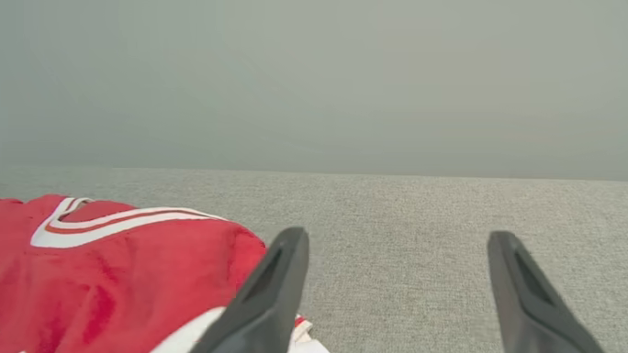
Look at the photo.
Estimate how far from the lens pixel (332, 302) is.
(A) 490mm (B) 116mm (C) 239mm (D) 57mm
C
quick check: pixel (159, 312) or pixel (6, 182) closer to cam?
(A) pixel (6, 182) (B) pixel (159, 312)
B
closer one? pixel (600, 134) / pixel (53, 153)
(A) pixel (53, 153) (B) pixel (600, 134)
B
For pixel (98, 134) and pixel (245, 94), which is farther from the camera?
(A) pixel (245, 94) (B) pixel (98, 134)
B
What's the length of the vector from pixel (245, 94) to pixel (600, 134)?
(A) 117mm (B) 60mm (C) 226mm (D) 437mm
D
